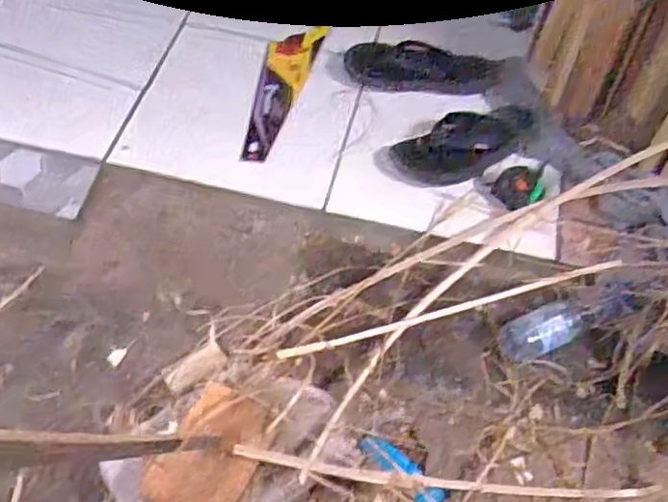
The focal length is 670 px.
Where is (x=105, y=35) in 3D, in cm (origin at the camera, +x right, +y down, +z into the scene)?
(-48.3, -45.6, 140.6)

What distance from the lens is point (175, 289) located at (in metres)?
1.12

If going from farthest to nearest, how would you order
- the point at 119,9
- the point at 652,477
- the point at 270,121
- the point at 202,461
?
the point at 119,9 → the point at 270,121 → the point at 652,477 → the point at 202,461

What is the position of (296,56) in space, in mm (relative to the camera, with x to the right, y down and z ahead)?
(-77, -397, 1361)

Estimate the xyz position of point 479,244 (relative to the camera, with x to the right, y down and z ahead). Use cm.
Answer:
(24.7, -1.1, 113.4)

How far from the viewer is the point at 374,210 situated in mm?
1180

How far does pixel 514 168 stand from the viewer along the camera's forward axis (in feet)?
3.91

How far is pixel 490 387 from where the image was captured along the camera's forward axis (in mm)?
1007

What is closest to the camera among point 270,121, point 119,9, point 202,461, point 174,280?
point 202,461

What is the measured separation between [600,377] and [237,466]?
0.57 metres

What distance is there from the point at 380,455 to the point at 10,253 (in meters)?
0.71

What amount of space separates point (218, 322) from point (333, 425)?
0.25 meters

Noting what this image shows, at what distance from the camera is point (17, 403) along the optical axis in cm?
100.4

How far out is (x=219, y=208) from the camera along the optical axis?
1.19 m

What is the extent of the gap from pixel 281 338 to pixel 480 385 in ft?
1.03

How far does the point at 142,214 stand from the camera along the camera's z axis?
3.881 feet

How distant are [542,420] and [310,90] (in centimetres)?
73.8

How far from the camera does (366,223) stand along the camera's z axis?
1.17m

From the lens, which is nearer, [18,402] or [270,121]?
[18,402]

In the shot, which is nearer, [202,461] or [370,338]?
[202,461]

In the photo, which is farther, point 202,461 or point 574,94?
point 574,94

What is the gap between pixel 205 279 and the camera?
1.13m

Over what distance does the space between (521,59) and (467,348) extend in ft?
2.04
